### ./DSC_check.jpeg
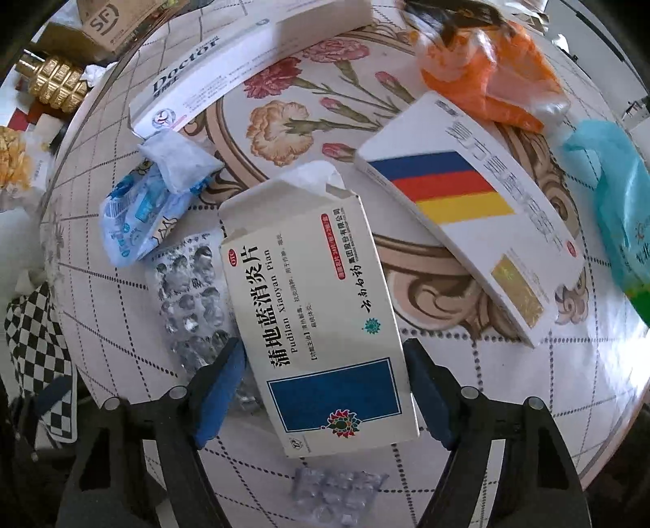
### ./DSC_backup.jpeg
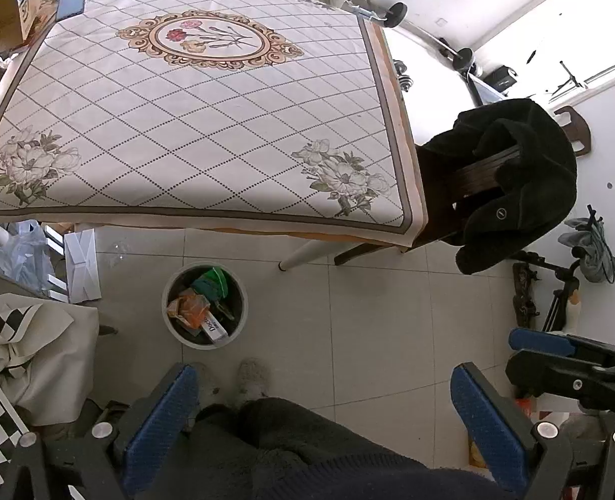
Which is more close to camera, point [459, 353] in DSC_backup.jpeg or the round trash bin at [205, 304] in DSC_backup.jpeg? the round trash bin at [205, 304] in DSC_backup.jpeg
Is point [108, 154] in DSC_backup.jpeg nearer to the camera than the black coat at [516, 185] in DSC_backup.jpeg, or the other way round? point [108, 154] in DSC_backup.jpeg
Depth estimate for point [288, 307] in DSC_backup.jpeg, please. around 119.5 cm
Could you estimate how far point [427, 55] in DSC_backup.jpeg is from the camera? around 235.3 cm
